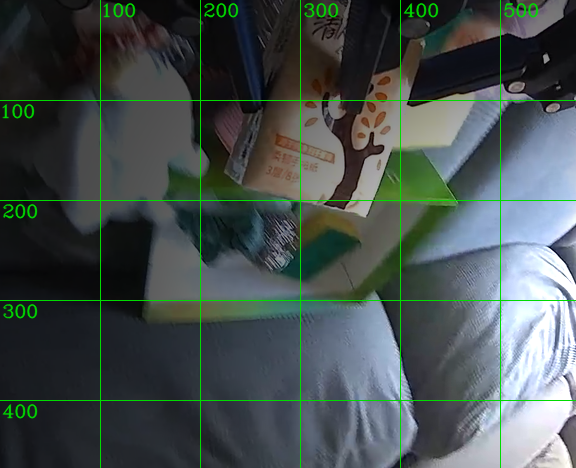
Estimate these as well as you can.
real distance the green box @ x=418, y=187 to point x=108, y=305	330mm
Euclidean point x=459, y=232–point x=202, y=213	423mm
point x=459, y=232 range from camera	574mm
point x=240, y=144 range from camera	126mm
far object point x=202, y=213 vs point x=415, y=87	point x=202, y=213
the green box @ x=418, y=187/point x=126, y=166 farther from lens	the green box @ x=418, y=187
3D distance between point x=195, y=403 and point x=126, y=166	271mm
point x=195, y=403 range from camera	370mm
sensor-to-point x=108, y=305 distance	373mm
